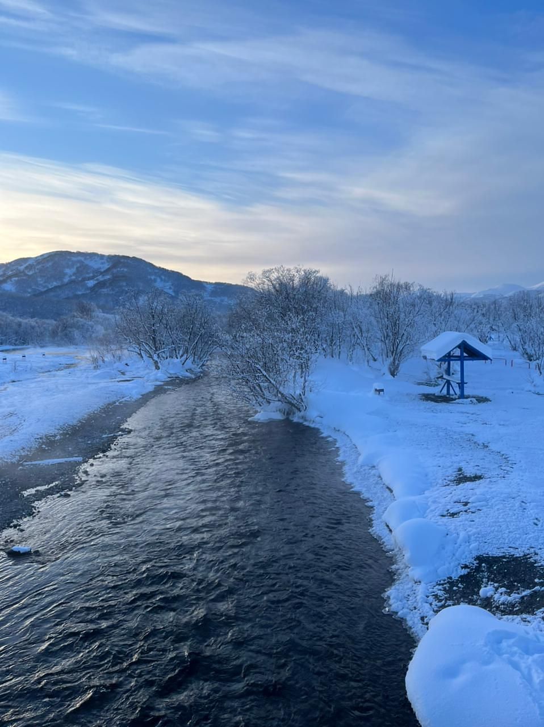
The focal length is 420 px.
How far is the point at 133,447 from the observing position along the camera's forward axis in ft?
68.0

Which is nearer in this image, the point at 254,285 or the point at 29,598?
the point at 29,598

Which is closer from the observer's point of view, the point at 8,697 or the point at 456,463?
the point at 8,697

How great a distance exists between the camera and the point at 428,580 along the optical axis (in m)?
9.57

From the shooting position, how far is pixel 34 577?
10195 mm

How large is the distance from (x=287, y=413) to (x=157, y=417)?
8.53 meters

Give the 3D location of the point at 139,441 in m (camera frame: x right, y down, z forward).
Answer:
(-6.88, 4.02, 21.95)

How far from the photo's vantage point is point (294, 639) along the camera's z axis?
8.08m

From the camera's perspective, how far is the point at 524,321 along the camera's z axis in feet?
202

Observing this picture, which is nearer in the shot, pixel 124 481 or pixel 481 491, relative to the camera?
pixel 481 491

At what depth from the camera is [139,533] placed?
1216cm

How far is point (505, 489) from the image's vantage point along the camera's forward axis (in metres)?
13.0

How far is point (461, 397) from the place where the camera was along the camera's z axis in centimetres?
2992

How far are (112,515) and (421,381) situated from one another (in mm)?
34655

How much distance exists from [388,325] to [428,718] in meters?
38.4

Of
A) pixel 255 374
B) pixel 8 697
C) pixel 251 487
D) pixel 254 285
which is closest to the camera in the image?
pixel 8 697

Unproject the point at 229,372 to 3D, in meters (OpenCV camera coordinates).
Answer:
(-2.72, 0.56, 27.17)

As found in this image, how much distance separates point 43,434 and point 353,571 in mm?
17574

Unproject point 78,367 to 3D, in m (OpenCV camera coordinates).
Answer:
(-24.31, 0.53, 53.06)

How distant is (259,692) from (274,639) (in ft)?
3.85

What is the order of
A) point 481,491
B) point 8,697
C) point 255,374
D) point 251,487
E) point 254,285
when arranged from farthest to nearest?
point 254,285 > point 255,374 > point 251,487 > point 481,491 > point 8,697

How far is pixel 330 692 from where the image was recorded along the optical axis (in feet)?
22.7

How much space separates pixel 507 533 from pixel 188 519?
8.81 meters
